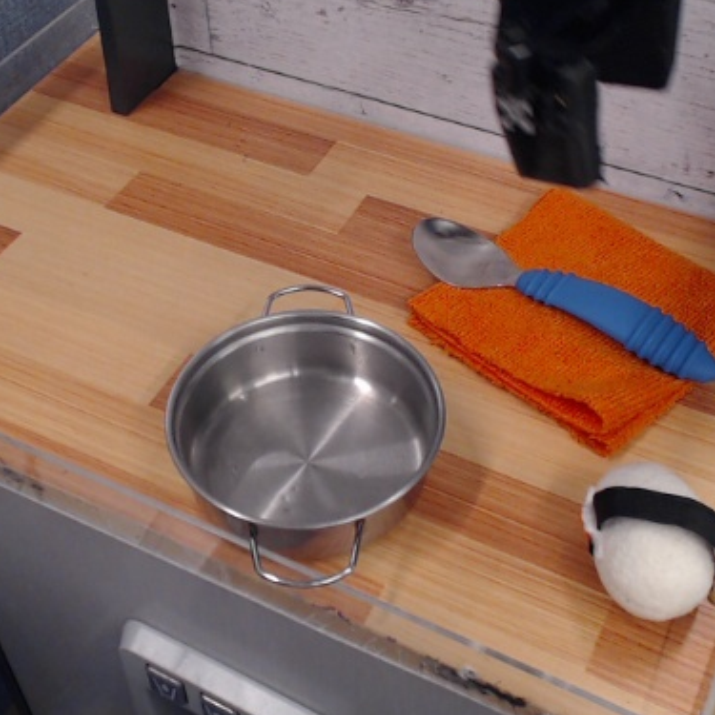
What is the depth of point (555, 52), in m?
0.333
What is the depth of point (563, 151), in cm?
36.0
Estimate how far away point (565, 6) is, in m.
0.329
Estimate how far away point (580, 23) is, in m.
0.353
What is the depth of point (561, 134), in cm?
34.3
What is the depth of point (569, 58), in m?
0.342
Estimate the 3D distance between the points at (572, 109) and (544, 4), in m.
0.031
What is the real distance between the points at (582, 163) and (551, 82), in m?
0.031
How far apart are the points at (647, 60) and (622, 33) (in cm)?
1.3
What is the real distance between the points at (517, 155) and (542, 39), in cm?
5.1
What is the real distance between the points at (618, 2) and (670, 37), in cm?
3.2
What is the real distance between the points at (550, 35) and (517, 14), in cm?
1.4
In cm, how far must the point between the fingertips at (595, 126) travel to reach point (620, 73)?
2.8
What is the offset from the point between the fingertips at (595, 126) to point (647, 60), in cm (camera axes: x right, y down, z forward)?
1.8, -2.3, 0.4
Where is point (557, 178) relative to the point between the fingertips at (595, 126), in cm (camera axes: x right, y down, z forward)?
-1.7, 2.0, -2.0
